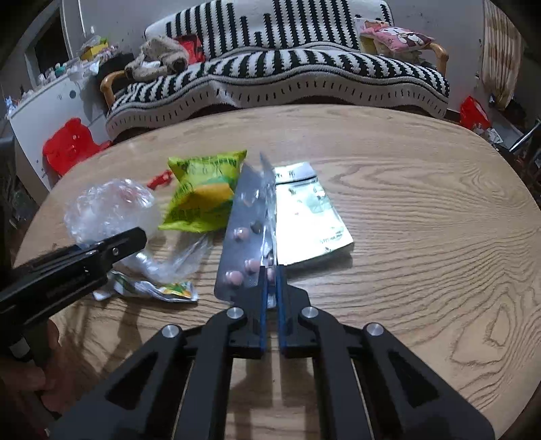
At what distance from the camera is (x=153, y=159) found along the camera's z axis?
0.27m

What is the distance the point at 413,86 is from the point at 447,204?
0.75m

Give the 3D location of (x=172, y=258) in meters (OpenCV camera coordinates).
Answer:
(-0.084, 0.031, 0.160)

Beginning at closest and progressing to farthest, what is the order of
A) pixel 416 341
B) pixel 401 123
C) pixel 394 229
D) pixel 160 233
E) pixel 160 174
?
1. pixel 416 341
2. pixel 394 229
3. pixel 160 233
4. pixel 160 174
5. pixel 401 123

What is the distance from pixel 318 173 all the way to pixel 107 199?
0.20 meters

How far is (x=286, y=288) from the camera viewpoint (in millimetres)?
98

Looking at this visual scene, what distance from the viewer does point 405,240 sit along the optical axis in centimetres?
14.5

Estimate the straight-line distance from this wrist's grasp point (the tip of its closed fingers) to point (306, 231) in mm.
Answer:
42

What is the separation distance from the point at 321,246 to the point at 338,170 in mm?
104

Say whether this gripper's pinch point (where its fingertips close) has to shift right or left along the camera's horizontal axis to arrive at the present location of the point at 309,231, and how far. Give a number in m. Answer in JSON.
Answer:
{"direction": "right", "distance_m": 0.026}

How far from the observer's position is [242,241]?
0.441 ft

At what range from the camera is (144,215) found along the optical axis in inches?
5.91

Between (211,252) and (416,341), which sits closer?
(416,341)

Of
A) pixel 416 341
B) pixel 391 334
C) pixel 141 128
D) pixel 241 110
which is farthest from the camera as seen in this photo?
pixel 141 128

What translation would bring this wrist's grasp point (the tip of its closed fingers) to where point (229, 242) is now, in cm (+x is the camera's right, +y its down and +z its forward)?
(-2.9, -2.3, 0.4)

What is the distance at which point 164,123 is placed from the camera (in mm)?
720

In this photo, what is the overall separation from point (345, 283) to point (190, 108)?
81.9 centimetres

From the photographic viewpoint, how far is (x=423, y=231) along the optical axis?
0.483 ft

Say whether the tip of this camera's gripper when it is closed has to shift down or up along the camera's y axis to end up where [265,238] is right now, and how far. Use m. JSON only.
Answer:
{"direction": "up", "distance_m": 0.025}

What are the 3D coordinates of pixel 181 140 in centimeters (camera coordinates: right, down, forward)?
(-14.4, -12.9, 29.2)

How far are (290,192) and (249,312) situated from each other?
4.44 inches

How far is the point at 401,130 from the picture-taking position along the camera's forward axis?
0.25m

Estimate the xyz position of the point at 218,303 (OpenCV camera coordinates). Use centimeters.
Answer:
(-3.7, 5.7, 13.4)

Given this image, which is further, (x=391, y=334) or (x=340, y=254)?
(x=340, y=254)

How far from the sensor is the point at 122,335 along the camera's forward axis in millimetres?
117

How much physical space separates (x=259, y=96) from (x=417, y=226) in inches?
27.75

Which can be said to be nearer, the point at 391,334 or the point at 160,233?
the point at 391,334
